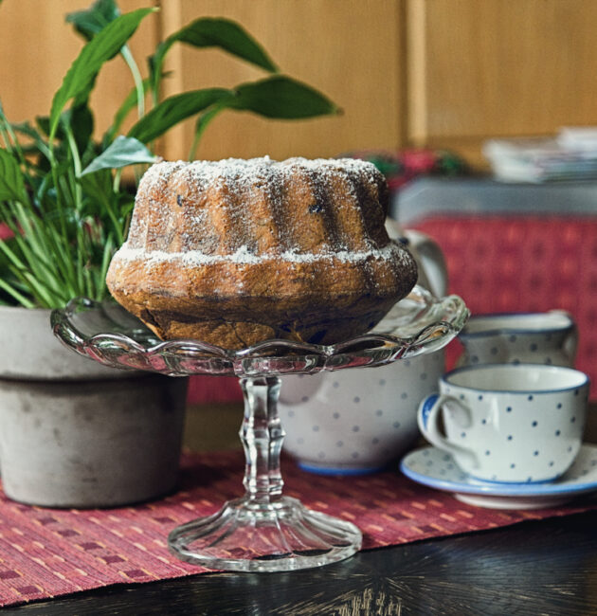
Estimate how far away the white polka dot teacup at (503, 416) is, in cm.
157.4
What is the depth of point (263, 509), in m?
1.503
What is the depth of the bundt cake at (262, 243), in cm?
147.7
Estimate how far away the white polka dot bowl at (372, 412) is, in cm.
166.6
